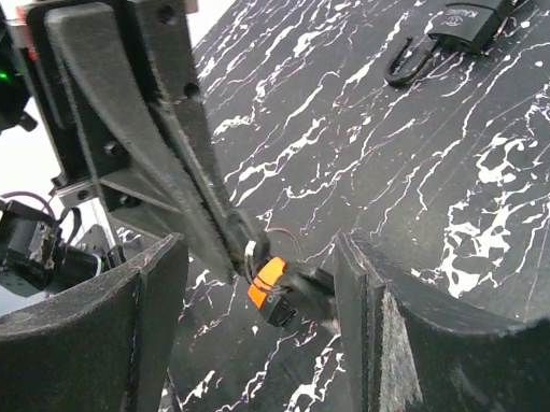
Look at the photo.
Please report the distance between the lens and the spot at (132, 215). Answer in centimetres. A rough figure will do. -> 21 centimetres
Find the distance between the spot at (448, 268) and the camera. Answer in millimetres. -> 292 millimetres
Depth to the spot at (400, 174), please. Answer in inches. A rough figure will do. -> 14 inches
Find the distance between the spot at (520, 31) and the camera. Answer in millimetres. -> 346 millimetres
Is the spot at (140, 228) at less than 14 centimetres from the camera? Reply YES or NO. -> NO
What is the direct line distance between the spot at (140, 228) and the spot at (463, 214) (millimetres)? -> 224 millimetres
